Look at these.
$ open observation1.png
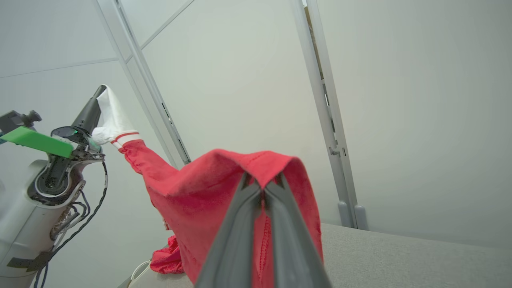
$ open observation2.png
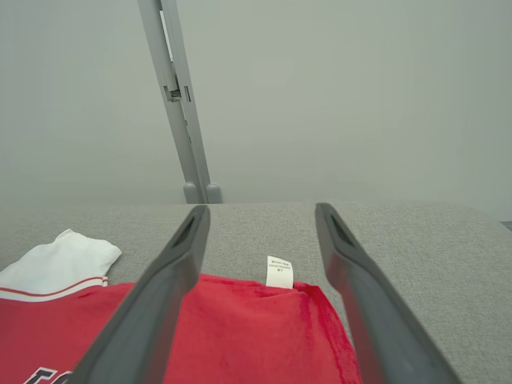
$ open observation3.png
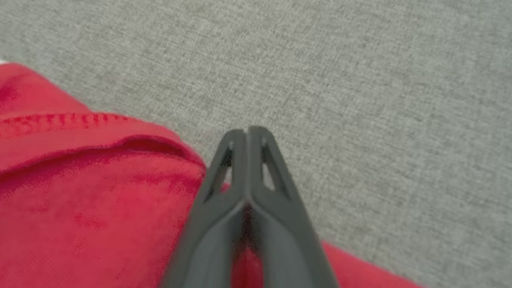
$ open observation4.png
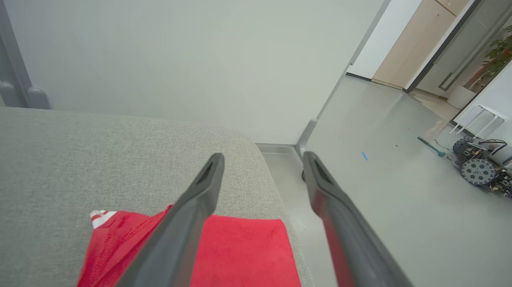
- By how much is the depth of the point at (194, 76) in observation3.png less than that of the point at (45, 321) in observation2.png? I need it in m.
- 0.121 meters
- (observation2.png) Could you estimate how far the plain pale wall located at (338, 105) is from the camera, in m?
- 0.614 meters
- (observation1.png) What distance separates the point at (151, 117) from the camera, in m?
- 1.333 meters
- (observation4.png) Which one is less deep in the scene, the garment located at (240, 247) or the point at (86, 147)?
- the garment located at (240, 247)
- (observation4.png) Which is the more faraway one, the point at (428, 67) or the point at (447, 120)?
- the point at (428, 67)
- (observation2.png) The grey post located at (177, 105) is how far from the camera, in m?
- 0.653 meters
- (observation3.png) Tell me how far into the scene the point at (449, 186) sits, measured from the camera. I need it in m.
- 0.119 meters
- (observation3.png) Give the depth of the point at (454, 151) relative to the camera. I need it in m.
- 0.124 meters
